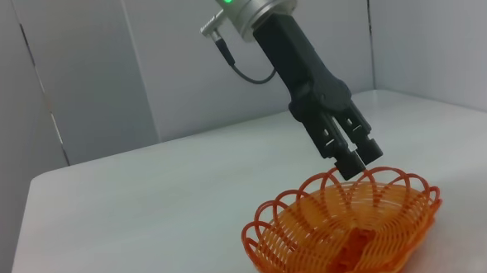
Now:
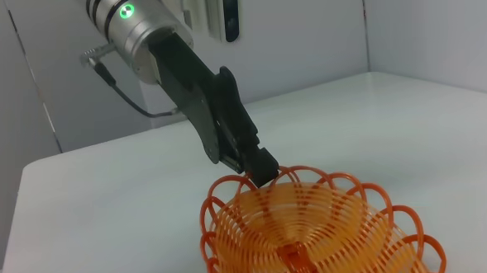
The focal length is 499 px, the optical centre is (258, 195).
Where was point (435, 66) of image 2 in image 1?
[441, 85]
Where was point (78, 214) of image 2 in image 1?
[85, 228]
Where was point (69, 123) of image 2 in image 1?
[76, 135]
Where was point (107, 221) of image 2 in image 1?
[114, 235]
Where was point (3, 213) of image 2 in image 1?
[9, 223]
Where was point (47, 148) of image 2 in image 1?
[54, 162]
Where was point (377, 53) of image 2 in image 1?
[383, 71]
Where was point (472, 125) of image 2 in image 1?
[478, 145]
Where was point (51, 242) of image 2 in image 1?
[58, 255]
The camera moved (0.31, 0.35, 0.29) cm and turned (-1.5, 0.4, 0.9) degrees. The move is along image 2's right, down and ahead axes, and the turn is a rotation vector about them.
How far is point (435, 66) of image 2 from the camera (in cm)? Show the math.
In image 1: (441, 85)
Lens distortion: small
Corrected for the turn = (441, 85) rotated by (1.5, -0.4, -0.9) degrees = (436, 69)
Parallax in y = 69 − 66 = 3 px, too small to triangulate
Depth ≈ 72.5 cm
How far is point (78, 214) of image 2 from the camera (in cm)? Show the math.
In image 1: (85, 228)
Lens distortion: small
Corrected for the turn = (85, 228) rotated by (1.5, -0.4, -0.9) degrees = (82, 218)
Parallax in x = 82 − 78 = 4 px, too small to triangulate
Depth ≈ 52.4 cm
